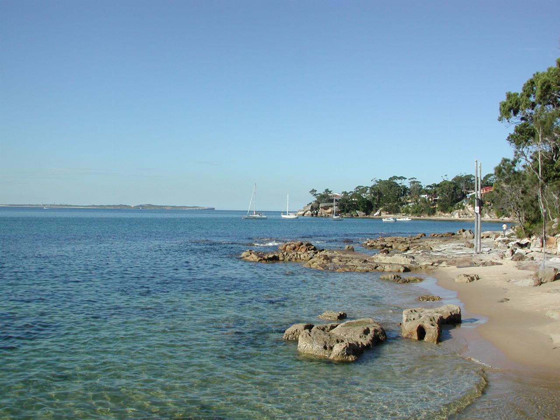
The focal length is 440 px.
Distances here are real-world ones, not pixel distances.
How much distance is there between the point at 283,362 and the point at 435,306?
29.9ft

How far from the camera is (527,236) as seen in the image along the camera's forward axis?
143 feet

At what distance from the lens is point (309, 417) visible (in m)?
8.54

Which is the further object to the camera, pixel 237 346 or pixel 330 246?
pixel 330 246

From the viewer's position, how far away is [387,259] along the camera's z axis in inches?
1321

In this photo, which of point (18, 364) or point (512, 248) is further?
point (512, 248)

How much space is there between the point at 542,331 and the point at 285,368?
25.8 feet

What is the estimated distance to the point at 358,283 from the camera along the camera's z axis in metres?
25.2

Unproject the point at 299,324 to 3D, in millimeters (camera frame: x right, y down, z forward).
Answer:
(620, 3659, 13922)

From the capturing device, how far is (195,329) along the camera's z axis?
1475 cm

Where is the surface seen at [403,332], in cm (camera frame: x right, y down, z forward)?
(389, 388, 1380)

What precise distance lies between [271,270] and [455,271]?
1212 centimetres

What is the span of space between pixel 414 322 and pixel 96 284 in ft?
55.4

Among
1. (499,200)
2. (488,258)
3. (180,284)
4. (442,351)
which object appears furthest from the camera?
(499,200)

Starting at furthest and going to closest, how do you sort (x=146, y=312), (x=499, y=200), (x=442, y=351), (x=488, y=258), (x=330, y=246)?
(x=499, y=200), (x=330, y=246), (x=488, y=258), (x=146, y=312), (x=442, y=351)

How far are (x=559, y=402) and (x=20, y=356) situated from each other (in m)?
13.0

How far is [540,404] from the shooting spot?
855cm

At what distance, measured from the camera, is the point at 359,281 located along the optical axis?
25.9 meters

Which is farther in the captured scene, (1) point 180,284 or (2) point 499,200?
(2) point 499,200

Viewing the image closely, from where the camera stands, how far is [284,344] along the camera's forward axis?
43.2 feet

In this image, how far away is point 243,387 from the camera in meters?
10.1

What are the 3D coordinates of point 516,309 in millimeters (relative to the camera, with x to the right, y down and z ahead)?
(8642, 3644, 16000)

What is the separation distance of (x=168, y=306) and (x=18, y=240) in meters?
42.6
